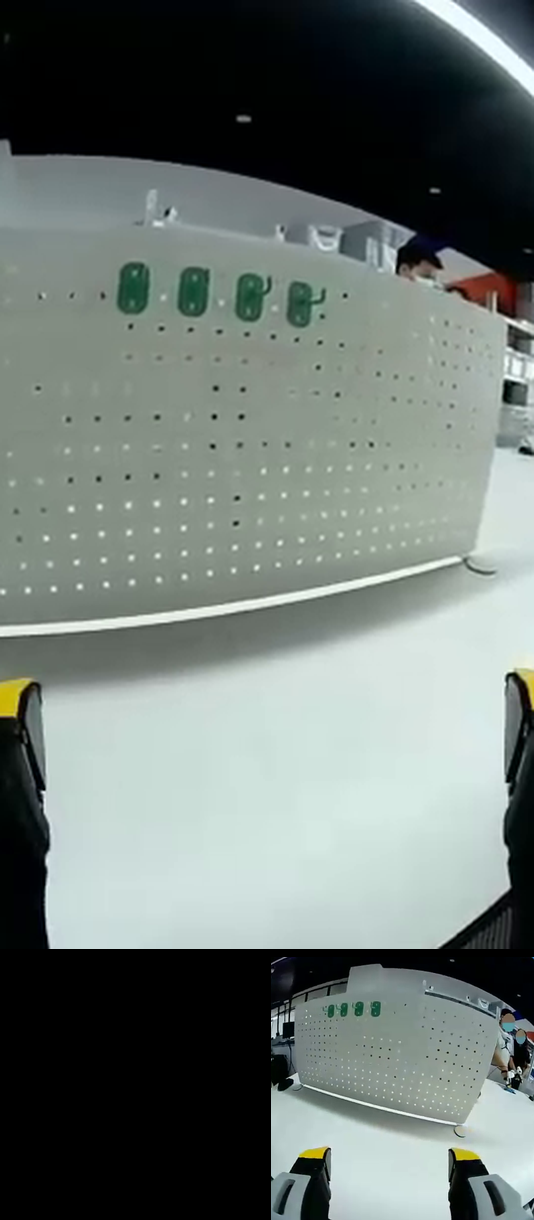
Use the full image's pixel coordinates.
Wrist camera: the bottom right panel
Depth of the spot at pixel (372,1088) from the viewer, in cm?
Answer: Roughly 39.7 centimetres.
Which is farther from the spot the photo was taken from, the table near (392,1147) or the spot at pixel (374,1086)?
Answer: The spot at pixel (374,1086) is further away.
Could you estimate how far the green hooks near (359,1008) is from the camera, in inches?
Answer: I'd say 11.3 inches.
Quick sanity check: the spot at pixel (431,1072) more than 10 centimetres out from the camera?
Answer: Yes
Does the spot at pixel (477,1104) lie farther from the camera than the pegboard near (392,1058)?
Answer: Yes
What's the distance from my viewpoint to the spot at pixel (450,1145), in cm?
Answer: 32.7 centimetres or so.
